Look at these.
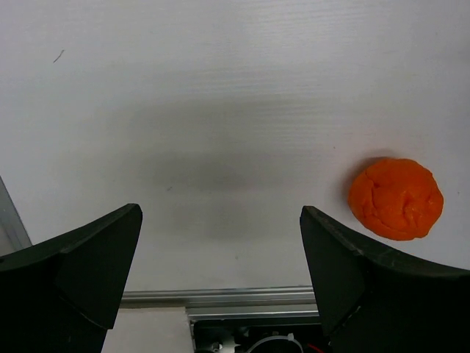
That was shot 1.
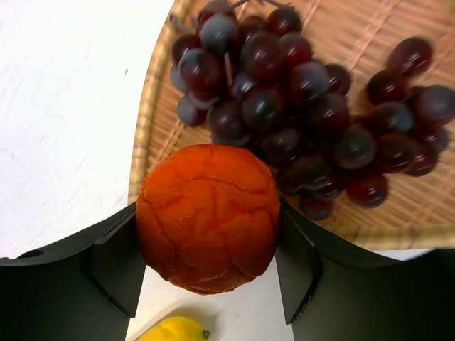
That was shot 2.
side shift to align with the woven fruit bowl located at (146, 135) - left by 4 centimeters
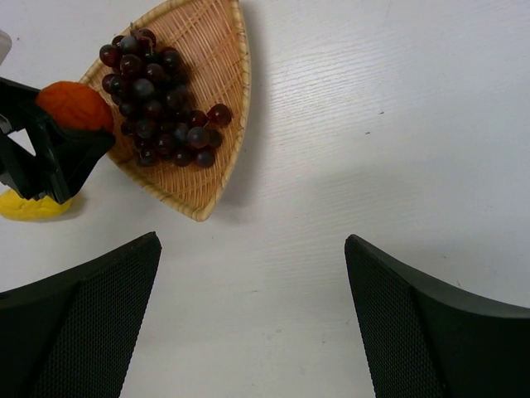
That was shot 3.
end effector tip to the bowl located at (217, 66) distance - 24 centimeters
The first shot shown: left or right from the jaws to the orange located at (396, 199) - right
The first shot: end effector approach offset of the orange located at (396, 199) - 4 centimeters
